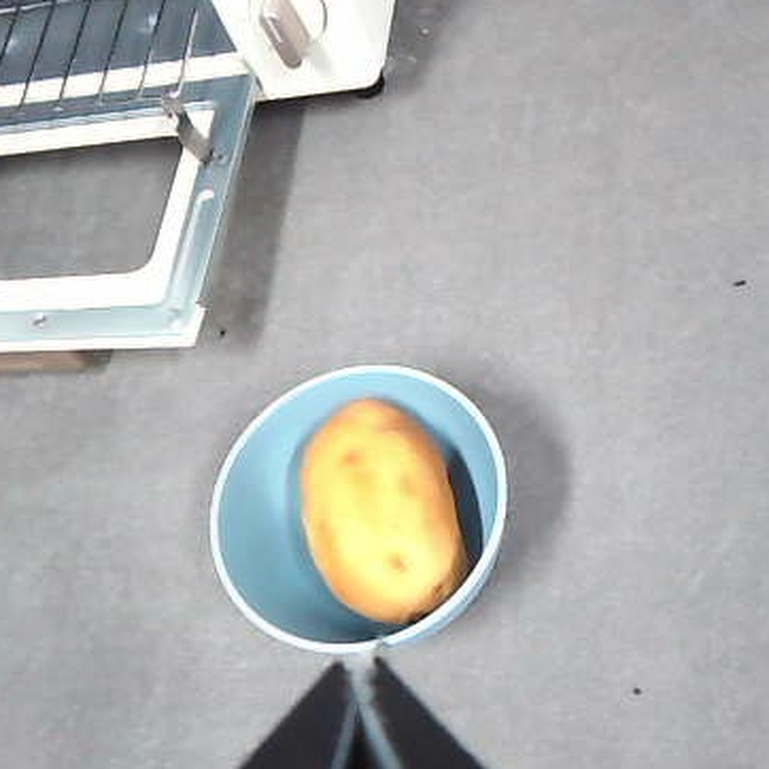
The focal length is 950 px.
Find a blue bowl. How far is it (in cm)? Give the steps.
Location: (260, 553)
Edges: (359, 368), (359, 651)
Size in pixels = 651 - 368 = 283 px
Actual size ≈ 11.6 cm
Depth = focal length * actual size / size in pixels = 950 * 11.6 / 283 = 38.9 cm
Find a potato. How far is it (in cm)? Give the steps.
Location: (379, 510)
Edges: (307, 532), (451, 493)
Size in pixels = sqrt((451 - 307)^2 + (532 - 493)^2) = 149 px
Actual size ≈ 5.9 cm
Depth = focal length * actual size / size in pixels = 950 * 5.9 / 149 = 37.6 cm
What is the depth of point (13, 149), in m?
0.540
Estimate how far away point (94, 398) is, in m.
0.503
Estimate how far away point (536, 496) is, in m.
0.412
